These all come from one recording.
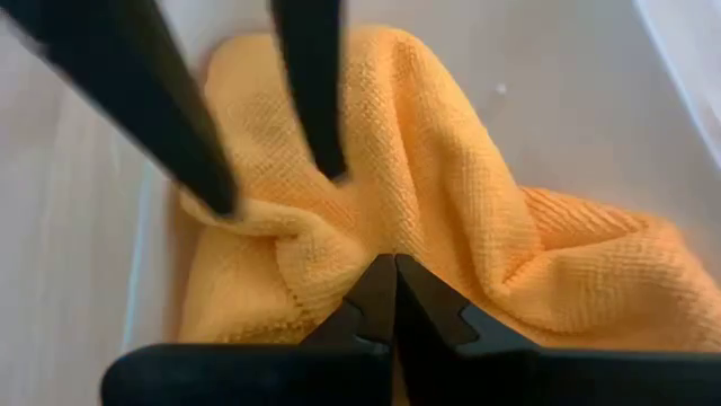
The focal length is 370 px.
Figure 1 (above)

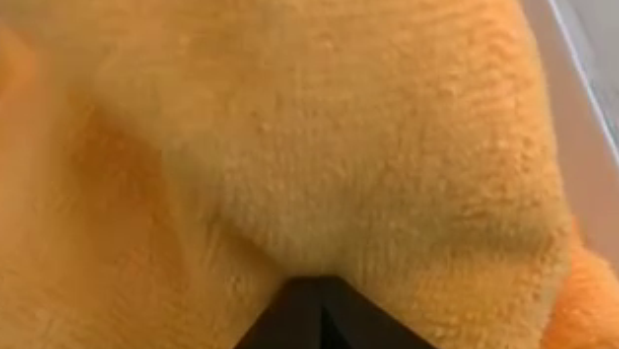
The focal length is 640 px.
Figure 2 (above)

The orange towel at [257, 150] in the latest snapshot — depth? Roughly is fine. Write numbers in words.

ten centimetres

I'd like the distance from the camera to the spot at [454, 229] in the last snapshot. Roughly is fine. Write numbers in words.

ten centimetres

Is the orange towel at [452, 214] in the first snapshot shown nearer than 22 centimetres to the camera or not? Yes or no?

yes

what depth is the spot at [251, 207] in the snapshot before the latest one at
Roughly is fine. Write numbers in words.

eleven centimetres

